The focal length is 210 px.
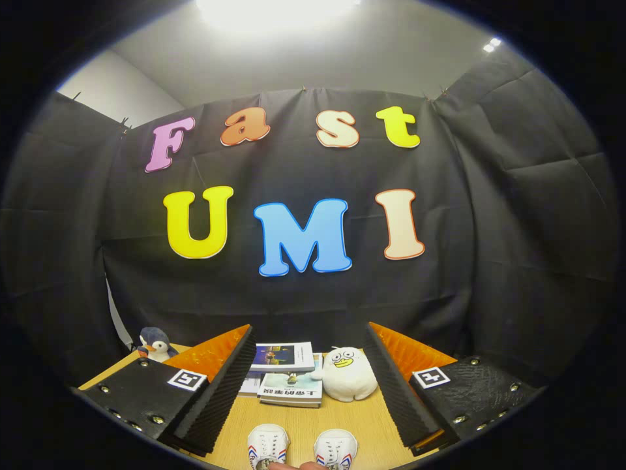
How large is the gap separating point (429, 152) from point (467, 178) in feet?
0.766

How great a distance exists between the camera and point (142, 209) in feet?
2.711

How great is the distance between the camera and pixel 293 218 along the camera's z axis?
82.8 cm

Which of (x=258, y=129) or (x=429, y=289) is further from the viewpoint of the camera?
(x=258, y=129)

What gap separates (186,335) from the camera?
77.8cm

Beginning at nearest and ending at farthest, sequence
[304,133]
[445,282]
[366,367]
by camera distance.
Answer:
[366,367], [445,282], [304,133]

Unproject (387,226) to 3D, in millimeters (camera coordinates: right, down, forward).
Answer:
(293, -42, 813)

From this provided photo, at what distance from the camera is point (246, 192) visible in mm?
845

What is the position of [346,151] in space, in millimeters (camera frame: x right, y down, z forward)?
(146, -418, 859)

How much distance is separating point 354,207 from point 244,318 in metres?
0.689

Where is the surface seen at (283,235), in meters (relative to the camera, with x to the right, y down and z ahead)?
(-0.112, 0.004, 0.821)

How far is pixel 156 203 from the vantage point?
0.831m

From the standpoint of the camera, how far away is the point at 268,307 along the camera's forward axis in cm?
80.2

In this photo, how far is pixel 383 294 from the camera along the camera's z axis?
78.6 centimetres

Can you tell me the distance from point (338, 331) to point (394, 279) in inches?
13.03

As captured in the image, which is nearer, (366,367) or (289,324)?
(366,367)

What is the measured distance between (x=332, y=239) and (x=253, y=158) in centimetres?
52.6

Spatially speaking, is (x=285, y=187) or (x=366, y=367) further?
(x=285, y=187)

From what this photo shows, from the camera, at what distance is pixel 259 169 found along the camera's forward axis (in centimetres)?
85.5

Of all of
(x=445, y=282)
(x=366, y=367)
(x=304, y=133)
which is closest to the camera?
(x=366, y=367)

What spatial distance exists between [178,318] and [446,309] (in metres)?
1.209

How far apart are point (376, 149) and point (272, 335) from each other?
1.027m

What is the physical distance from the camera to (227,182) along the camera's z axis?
849 mm
